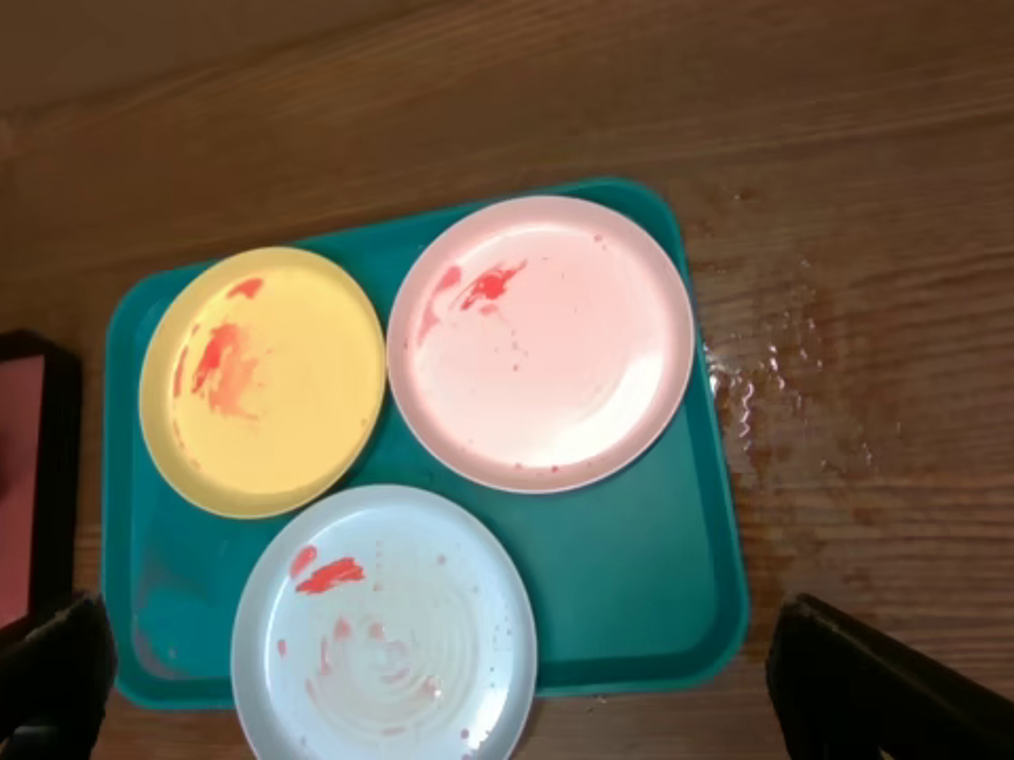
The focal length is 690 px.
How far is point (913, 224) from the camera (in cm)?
39.1
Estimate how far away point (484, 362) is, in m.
0.438
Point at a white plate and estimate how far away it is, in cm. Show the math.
Position in the image: (385, 636)
Edges: (235, 622), (533, 622)
Size in pixels = 533 − 235 = 298 px
Physical size ≈ 18.4 cm
Depth = focal length × physical size / size in pixels = 690 × 18.4 / 298 = 42.6 cm
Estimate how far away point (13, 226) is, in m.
0.586
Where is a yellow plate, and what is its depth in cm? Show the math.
Position in the image: (263, 381)
Edges: (261, 250), (261, 516)
Size in pixels = 516 − 250 = 266 px
Physical size ≈ 18.6 cm
Depth = focal length × physical size / size in pixels = 690 × 18.6 / 266 = 48.2 cm
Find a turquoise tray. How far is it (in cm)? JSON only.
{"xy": [624, 545], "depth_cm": 39.6}
